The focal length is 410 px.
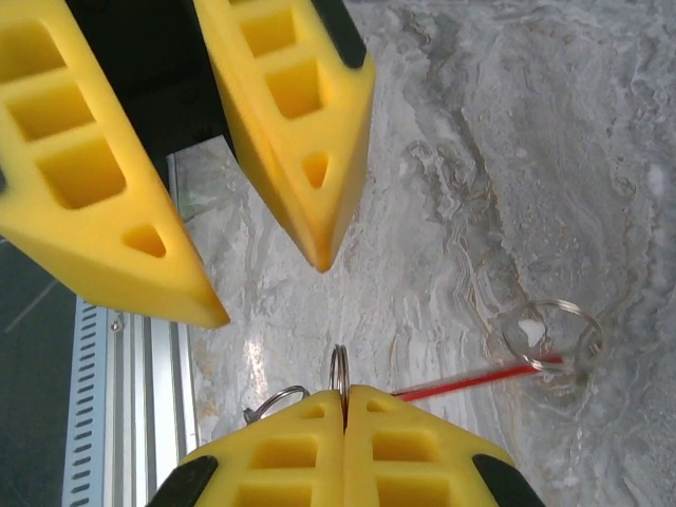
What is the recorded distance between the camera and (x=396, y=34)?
1.727ft

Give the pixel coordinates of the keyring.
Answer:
(338, 370)

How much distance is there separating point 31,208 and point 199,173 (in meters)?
0.459

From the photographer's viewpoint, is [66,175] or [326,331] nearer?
[66,175]

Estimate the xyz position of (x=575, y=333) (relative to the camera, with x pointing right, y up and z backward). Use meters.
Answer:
(0.183, -0.061, -0.317)

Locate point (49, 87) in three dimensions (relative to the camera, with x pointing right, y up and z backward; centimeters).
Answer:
(-4.7, 2.7, -6.6)

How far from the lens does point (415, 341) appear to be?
34.4 cm

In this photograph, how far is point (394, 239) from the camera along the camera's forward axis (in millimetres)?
393

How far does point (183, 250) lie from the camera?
0.065 meters

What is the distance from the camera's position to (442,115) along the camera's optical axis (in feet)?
1.468

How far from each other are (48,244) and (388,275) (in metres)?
0.328

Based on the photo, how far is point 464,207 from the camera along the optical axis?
1.278 feet

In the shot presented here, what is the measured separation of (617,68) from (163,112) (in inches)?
18.81

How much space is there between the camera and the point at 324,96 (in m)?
0.080

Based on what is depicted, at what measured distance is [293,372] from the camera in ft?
1.169

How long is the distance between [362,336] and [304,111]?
0.957 feet

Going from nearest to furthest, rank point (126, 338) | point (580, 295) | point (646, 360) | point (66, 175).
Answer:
point (66, 175), point (646, 360), point (580, 295), point (126, 338)

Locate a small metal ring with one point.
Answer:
[555, 336]

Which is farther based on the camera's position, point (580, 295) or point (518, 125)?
point (518, 125)
